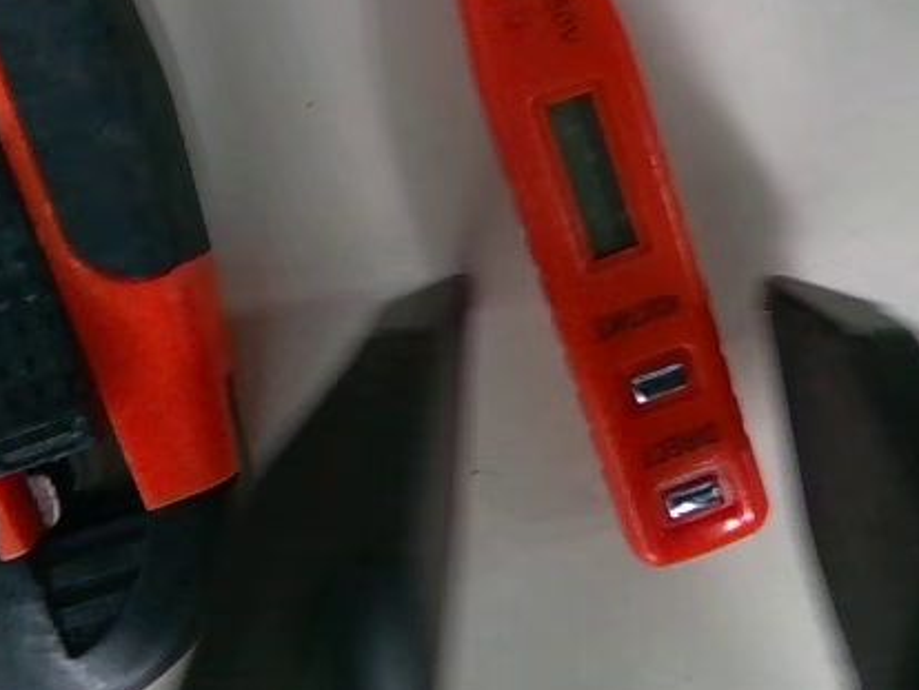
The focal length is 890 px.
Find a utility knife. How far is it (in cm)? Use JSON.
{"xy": [27, 260], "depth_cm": 8.3}
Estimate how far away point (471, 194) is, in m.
0.102
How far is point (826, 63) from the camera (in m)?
0.104
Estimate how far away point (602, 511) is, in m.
0.109
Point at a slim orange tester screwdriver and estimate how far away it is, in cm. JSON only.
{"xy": [587, 171], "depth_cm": 9.3}
